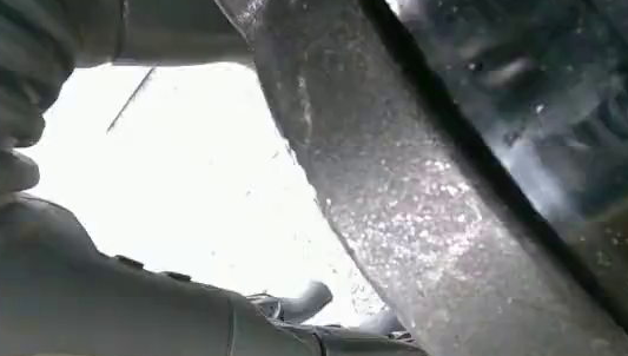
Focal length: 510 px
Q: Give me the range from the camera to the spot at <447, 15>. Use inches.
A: 1.9in
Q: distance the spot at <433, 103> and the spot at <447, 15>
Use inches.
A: 0.4in
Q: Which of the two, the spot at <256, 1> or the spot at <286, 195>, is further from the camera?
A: The spot at <286, 195>
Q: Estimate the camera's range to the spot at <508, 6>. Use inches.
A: 1.8in
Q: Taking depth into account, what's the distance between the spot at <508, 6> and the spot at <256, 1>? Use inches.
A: 1.2in
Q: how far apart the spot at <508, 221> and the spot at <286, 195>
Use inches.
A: 30.4in
